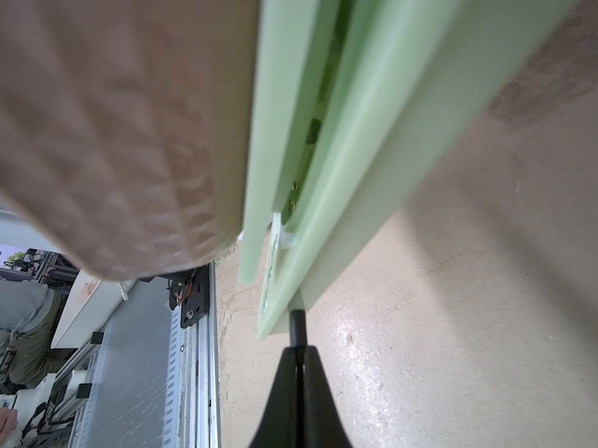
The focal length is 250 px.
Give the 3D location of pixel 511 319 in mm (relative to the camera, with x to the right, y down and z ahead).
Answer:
(139, 58, 163)

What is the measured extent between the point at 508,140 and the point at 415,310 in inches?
5.82

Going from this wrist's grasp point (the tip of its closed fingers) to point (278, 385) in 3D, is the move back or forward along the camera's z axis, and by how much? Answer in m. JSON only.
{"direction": "back", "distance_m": 0.020}

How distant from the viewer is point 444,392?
174 mm

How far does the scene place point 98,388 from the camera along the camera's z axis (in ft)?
1.988

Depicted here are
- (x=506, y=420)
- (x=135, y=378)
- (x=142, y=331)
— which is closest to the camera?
(x=506, y=420)

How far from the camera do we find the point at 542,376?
14.6 centimetres

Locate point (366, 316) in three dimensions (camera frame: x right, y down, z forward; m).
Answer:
(0.061, 0.078, 0.230)

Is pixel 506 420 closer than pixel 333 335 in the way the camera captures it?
Yes

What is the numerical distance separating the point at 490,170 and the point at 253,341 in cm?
30.0

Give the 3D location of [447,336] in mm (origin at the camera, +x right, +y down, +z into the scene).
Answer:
(109, 77, 183)

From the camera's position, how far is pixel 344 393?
219 mm

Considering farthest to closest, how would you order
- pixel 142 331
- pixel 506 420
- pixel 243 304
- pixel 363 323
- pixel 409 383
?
pixel 142 331
pixel 243 304
pixel 363 323
pixel 409 383
pixel 506 420

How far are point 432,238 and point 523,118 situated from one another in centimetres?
11.1

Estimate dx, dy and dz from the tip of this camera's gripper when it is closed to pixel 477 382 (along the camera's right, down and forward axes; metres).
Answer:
(0.115, 0.047, 0.068)

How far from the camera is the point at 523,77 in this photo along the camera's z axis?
0.206 metres

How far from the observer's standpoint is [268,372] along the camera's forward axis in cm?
28.4

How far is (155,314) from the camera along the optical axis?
534mm

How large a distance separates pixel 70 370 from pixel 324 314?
0.923 meters

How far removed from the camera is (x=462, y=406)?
165 millimetres

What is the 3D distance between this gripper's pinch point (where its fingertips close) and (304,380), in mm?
17

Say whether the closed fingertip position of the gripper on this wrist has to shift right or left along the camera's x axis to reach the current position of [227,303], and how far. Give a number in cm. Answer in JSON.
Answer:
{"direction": "left", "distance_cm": 11.0}

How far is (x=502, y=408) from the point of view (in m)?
0.152

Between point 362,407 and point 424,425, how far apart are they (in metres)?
0.048

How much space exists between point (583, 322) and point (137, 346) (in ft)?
2.194

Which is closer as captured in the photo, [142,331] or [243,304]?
[243,304]

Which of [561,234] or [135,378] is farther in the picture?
[135,378]
